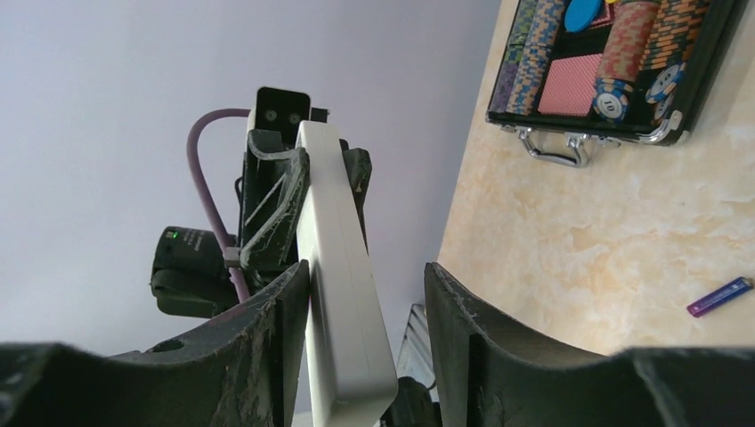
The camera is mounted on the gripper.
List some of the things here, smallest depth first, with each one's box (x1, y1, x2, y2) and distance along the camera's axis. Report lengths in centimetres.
1. purple marker: [686, 277, 753, 318]; 26.9 cm
2. poker chip: [645, 62, 686, 104]; 32.2 cm
3. poker chip: [654, 93, 673, 123]; 32.9 cm
4. poker chip: [593, 85, 629, 123]; 37.2 cm

